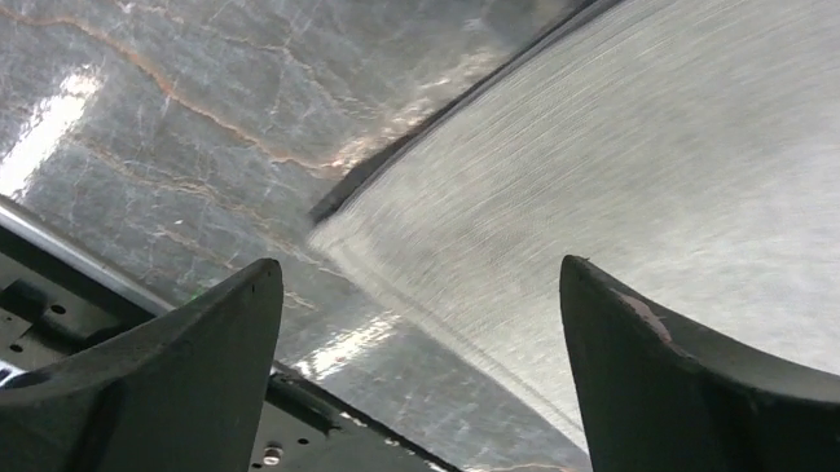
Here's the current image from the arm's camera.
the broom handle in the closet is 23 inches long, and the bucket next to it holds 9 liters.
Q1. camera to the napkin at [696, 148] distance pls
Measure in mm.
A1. 204 mm

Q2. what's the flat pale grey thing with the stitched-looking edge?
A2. a piece of cloth

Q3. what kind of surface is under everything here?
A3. it's a shiny grey, marble-looking surface with brownish veins.

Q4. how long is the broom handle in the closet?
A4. the broom handle is 23 inches long.

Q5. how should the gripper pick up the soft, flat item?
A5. pinch it gently by a corner or edge and lift slowly so it doesn't bunch up.

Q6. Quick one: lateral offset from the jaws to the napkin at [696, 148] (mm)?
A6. 102 mm to the right

